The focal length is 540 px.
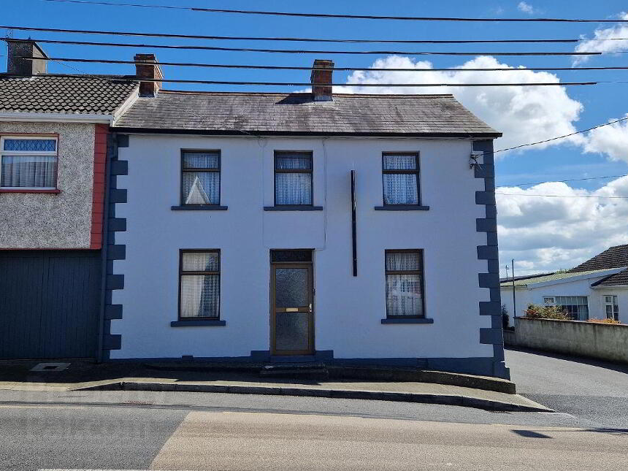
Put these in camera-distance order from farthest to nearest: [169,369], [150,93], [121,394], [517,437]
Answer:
[150,93], [169,369], [121,394], [517,437]

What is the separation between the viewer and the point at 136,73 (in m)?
14.8

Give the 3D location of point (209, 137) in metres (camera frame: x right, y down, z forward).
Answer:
(-2.45, -2.31, 12.72)

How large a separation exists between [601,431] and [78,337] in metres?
10.5

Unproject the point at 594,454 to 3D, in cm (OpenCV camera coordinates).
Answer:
(356, 278, 683)

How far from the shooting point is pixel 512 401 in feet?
33.9

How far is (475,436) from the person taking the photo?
7.47 meters

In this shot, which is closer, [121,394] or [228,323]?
[121,394]

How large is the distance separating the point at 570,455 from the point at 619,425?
316cm

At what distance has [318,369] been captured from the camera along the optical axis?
37.3 feet

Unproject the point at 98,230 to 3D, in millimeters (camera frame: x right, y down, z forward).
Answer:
(-4800, -114, 12019)

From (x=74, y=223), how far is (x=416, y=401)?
8179mm

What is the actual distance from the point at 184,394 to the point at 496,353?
286 inches

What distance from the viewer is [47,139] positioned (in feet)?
39.8

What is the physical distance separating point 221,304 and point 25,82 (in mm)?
7648

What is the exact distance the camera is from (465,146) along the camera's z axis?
43.3 ft

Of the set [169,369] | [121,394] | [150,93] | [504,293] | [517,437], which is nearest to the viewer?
[517,437]

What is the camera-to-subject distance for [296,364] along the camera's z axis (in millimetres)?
11721

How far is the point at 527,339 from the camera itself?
21.8 m

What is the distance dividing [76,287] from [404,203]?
7.87 metres

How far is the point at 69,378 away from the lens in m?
10.4

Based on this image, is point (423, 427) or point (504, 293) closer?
point (423, 427)
